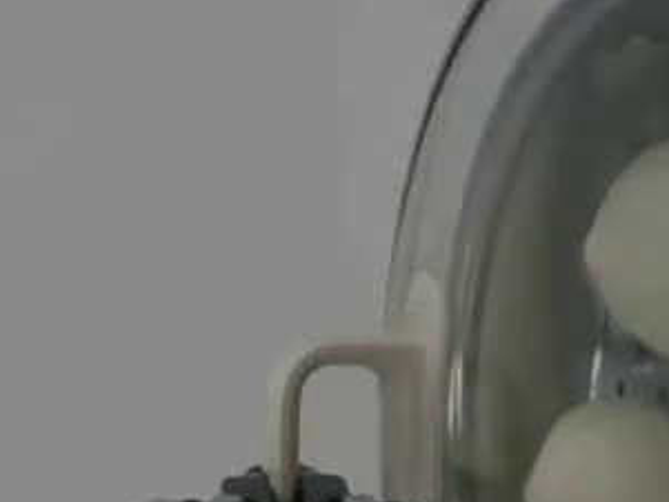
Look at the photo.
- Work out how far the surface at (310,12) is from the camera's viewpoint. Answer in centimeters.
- ~54.5 cm.
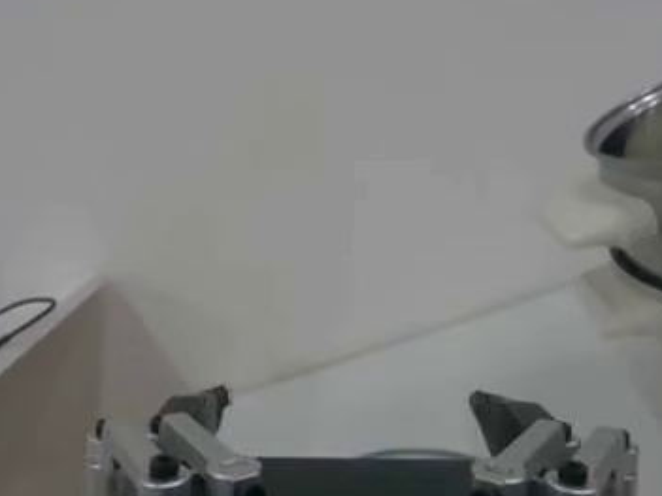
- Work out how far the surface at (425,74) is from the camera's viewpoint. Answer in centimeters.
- ~64.7 cm.
